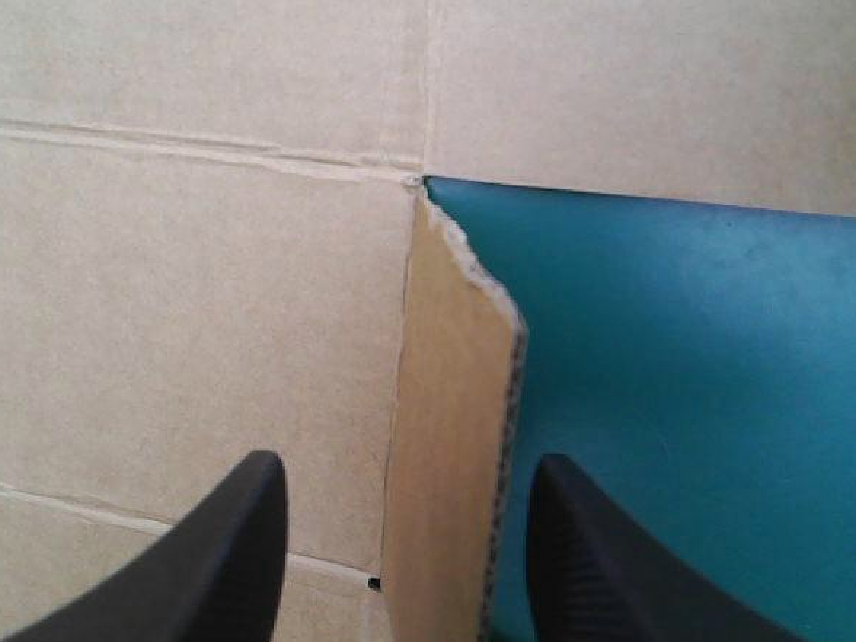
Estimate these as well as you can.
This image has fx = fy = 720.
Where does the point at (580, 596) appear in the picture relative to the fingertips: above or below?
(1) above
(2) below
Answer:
(2)
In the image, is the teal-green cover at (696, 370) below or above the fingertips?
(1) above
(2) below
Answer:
(1)
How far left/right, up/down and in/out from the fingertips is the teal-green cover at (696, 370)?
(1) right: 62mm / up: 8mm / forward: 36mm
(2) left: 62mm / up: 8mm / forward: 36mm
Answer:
(1)
